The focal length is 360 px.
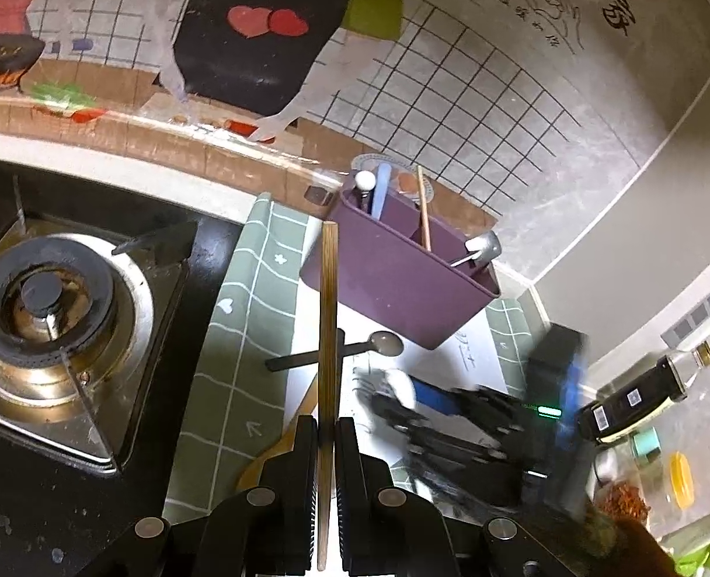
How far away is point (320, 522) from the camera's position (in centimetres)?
12.4

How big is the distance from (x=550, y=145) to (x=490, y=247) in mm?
179

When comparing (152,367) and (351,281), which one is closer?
(152,367)

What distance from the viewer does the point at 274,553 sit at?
0.059m

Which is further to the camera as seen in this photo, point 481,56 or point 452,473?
point 481,56

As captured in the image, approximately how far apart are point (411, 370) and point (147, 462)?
269 mm

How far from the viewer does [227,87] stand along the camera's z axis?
345mm

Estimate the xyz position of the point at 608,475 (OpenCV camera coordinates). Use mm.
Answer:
(417, 277, 409)

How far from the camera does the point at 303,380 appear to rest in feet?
0.969

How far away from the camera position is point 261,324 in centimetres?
30.5

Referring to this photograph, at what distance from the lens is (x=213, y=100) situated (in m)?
0.353

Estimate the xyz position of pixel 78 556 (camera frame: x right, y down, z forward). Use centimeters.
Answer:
(-16.2, 15.4, 11.8)

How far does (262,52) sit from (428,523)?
416mm

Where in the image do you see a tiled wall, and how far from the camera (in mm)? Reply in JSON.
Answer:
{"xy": [439, 83], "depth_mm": 354}

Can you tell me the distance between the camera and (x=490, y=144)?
1.332ft

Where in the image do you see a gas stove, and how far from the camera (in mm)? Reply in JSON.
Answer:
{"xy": [42, 317], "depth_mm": 177}

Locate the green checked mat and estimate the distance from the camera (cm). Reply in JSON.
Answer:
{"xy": [258, 299], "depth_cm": 31.8}

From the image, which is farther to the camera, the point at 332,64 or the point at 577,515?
the point at 332,64

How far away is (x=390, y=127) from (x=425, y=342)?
25.3cm

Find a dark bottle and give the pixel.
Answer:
[637, 399]

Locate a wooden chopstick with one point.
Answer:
(326, 334)

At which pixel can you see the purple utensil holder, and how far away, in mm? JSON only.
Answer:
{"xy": [398, 276], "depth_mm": 345}

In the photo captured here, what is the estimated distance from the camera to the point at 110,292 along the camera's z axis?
0.214 m
